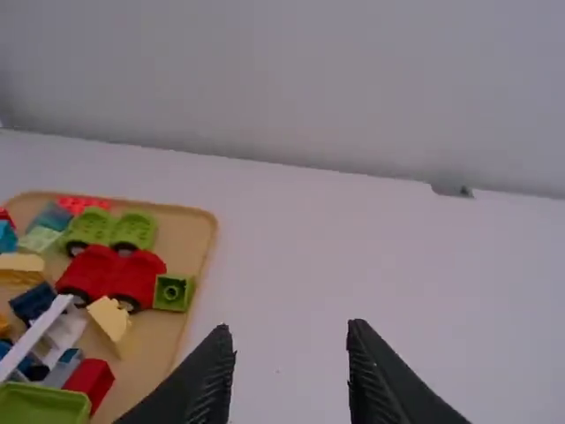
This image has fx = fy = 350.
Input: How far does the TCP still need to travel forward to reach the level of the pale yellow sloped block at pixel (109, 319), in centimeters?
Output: 15.9
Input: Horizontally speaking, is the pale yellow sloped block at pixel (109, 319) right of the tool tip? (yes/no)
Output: no
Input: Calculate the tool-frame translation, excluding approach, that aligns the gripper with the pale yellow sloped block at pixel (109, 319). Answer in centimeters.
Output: left: 15.8, down: 14.1
